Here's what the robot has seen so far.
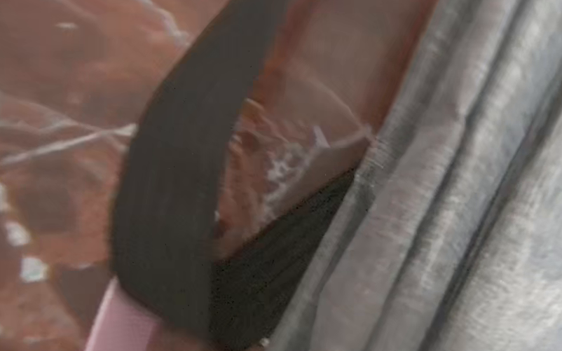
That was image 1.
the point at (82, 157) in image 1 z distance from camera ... 14.9 centimetres
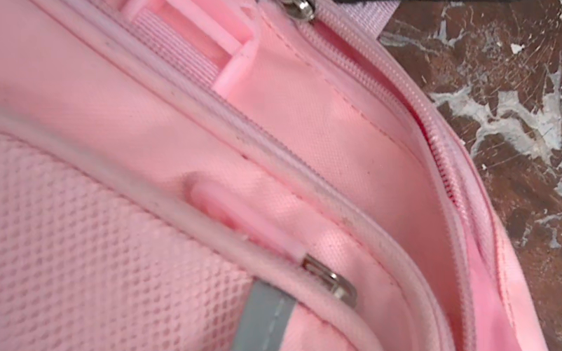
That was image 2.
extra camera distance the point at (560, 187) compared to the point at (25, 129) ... 8.1 centimetres
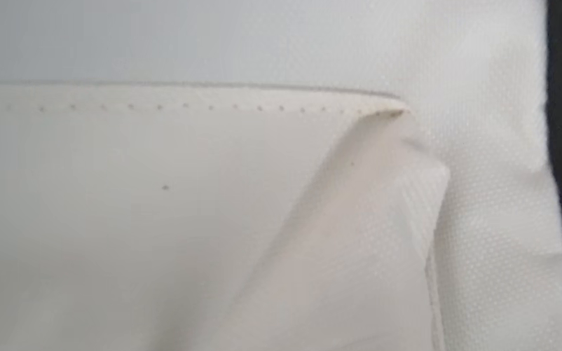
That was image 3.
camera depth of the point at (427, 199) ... 8.7 centimetres
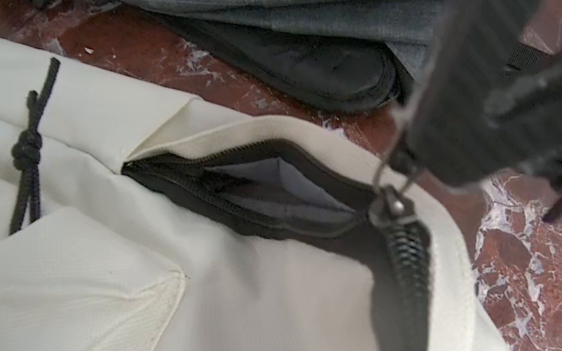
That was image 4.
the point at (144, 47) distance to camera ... 34.1 centimetres
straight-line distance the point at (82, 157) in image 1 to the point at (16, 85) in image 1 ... 2.3 centimetres
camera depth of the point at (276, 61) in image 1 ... 15.9 centimetres
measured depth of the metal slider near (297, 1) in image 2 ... 15.8 centimetres
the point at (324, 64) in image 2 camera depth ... 15.6 centimetres
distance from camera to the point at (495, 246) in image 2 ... 13.4 centimetres
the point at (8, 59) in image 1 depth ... 15.1 centimetres
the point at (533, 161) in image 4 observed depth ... 8.3 centimetres
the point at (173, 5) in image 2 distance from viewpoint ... 15.1 centimetres
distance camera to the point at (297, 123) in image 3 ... 8.8 centimetres
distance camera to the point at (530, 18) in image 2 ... 22.3 centimetres
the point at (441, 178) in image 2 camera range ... 13.4 centimetres
